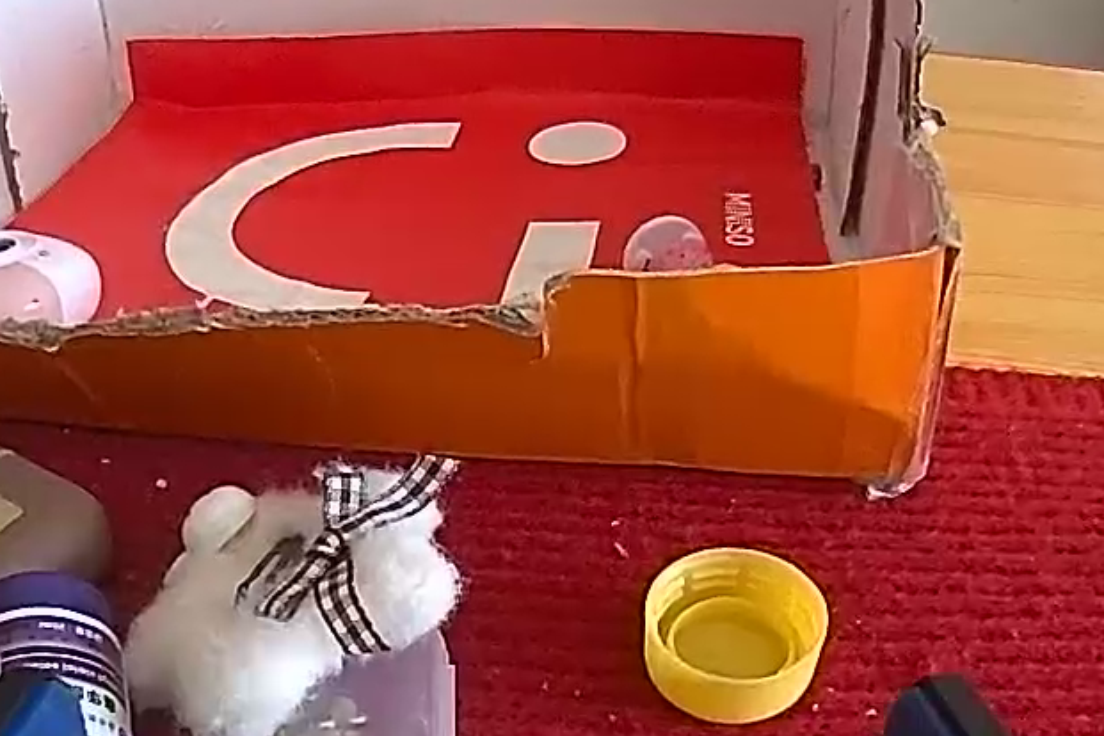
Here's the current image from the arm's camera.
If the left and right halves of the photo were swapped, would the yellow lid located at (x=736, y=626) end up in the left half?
yes
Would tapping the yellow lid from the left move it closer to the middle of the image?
no
